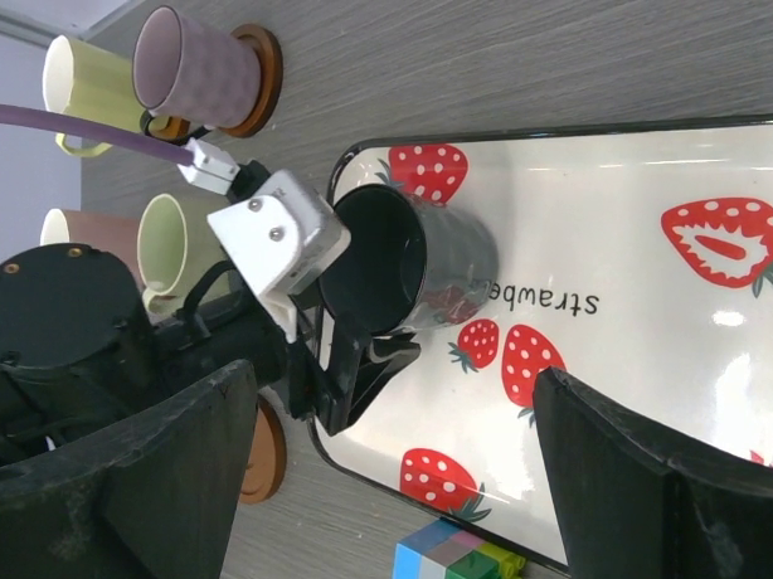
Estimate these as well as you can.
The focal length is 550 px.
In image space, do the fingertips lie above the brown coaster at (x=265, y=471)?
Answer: Yes.
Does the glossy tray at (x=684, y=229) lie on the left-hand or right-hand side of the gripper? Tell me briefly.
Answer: I'm going with right.
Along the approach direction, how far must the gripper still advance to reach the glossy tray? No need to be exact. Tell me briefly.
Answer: 14 cm.
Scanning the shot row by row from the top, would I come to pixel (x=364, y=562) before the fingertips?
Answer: No.
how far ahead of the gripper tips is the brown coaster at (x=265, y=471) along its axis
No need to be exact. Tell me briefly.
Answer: 13 cm ahead.
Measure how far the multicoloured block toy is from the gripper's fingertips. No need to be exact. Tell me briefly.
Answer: About 22 cm.
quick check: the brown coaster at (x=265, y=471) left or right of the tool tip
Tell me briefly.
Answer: Looks like left.
